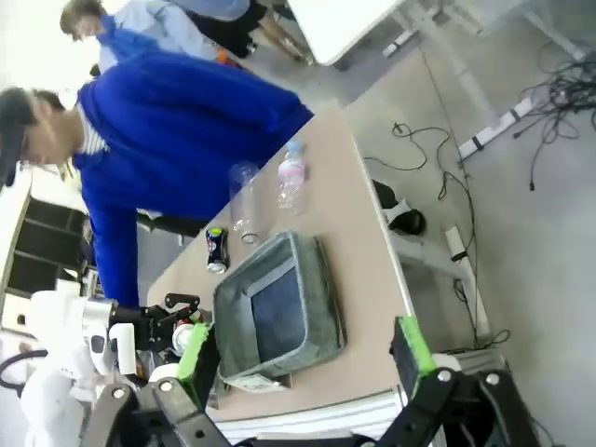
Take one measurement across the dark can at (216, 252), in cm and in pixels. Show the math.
Real size ≈ 12.9 cm
Opposite edges: (216, 227), (217, 273)
Size in the image = √((217 − 216)² + (273 − 227)²) = 46 px
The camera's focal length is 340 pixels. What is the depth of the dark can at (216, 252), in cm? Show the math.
Distance = focal length × real size / size in the image = 340 × 12.9 / 46 = 95.3 cm
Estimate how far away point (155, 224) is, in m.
1.70
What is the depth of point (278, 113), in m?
0.81
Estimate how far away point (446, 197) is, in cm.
126.5
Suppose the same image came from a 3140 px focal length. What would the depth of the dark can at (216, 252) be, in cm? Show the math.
Distance = focal length × real size / size in the image = 3140 × 12.9 / 46 = 880.6 cm
